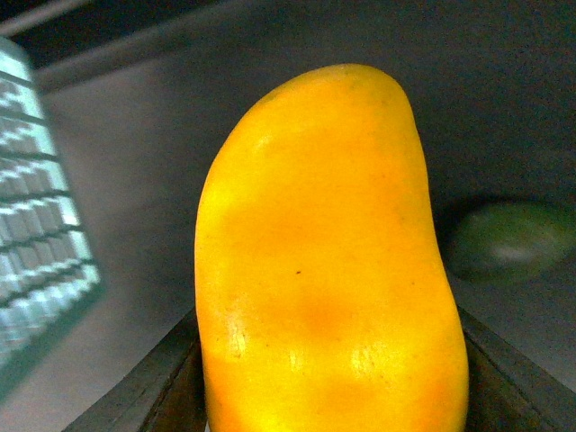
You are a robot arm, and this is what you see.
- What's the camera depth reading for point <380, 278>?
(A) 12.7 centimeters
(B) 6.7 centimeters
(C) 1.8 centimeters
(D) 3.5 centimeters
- (B) 6.7 centimeters
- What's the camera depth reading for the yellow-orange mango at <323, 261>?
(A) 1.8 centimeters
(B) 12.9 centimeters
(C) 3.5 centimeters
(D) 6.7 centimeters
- (D) 6.7 centimeters
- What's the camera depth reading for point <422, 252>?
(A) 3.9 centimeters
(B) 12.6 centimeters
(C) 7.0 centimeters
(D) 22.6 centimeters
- (C) 7.0 centimeters
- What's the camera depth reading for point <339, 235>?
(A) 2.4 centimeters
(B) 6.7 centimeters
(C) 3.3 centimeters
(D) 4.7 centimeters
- (B) 6.7 centimeters
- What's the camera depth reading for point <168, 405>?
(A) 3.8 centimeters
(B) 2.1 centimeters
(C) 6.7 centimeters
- (C) 6.7 centimeters
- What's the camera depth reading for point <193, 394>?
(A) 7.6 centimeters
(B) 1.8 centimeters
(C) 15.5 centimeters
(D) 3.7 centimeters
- (A) 7.6 centimeters
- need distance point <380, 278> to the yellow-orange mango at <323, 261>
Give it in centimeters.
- 1.1 centimeters
